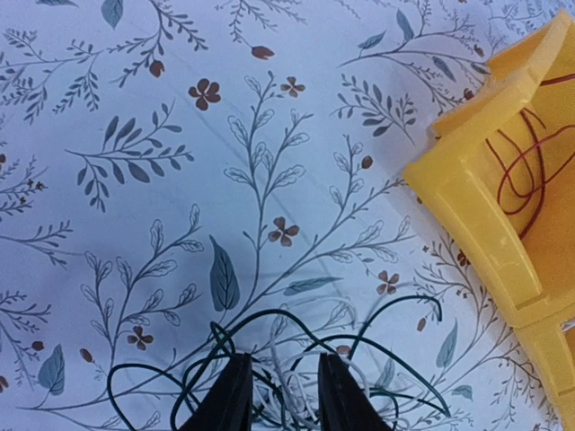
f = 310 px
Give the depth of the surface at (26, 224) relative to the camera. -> Maybe 11.9 cm.
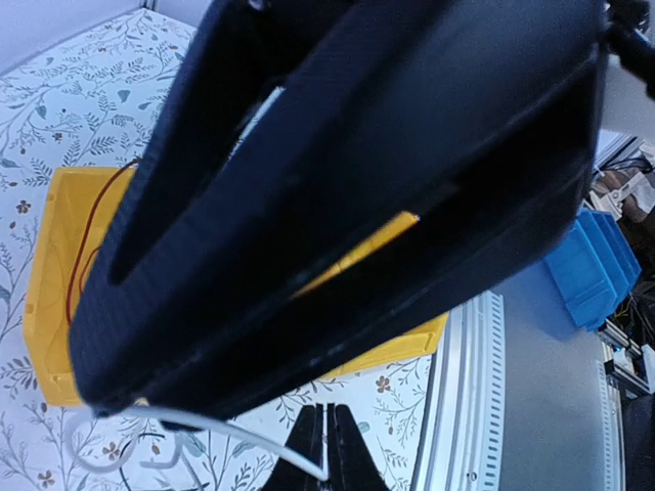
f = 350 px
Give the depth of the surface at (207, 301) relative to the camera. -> Maybe 3.5 cm.
